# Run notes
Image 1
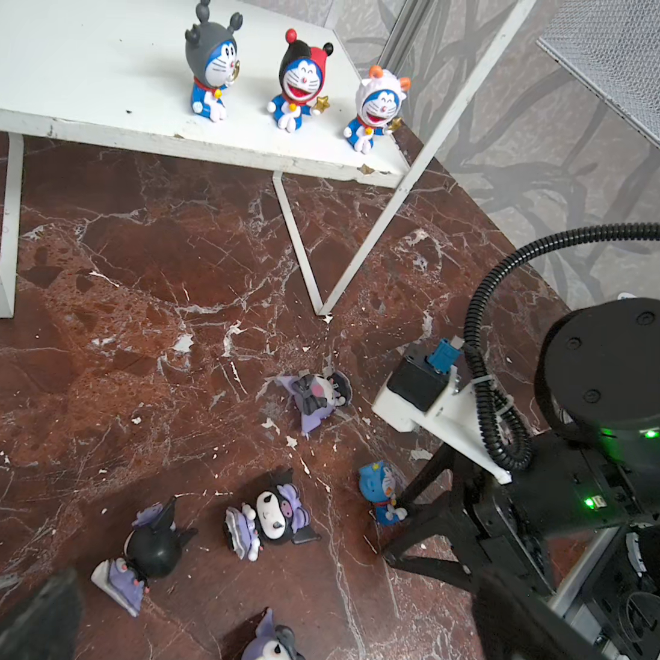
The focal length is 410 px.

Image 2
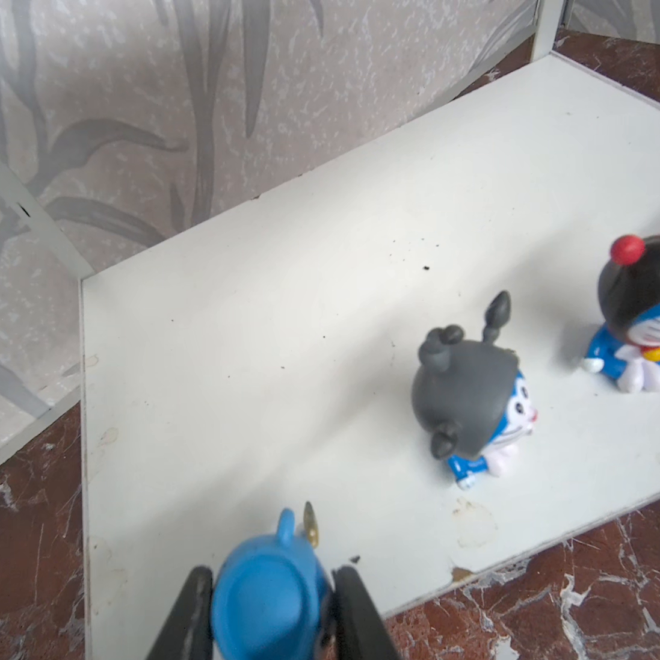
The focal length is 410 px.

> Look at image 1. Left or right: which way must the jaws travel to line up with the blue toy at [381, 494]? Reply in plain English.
From what I can see, right.
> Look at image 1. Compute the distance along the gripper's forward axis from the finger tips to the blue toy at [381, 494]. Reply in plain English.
Around 7.7 in to go.
